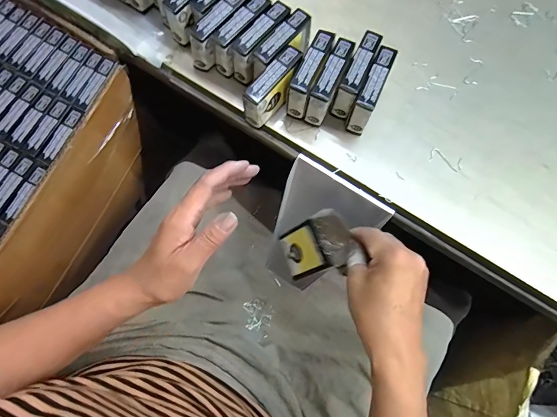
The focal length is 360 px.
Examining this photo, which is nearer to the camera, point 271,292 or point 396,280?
point 396,280

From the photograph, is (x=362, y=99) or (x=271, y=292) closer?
(x=362, y=99)

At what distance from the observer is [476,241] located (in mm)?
369

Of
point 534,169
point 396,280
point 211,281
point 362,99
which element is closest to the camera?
point 396,280

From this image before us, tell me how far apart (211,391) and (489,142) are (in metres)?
0.393

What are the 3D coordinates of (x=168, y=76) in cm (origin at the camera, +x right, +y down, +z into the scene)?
(-12.6, -15.2, 41.3)

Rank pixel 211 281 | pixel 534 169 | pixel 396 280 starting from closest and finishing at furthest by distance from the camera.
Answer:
pixel 396 280 < pixel 534 169 < pixel 211 281

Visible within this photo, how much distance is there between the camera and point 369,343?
29.2 cm

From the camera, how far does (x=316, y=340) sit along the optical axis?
1.662 feet

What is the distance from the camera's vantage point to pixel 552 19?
1.440 feet

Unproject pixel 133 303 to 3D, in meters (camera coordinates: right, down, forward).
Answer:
(-0.129, 0.085, 0.320)

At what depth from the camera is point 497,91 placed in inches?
16.20

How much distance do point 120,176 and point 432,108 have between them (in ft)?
1.412

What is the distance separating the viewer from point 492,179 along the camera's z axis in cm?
38.4

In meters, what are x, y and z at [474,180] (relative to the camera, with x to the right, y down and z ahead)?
(0.209, -0.029, 0.384)

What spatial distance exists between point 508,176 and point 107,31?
47.2cm

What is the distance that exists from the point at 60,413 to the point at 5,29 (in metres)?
0.440

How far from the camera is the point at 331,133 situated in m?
0.391

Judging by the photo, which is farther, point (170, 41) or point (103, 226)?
point (103, 226)

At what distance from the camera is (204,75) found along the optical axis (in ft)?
1.348

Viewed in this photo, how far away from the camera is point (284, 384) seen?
1.434 ft

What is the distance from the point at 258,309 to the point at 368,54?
0.379 meters

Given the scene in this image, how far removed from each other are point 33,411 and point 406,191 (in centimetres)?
36.1
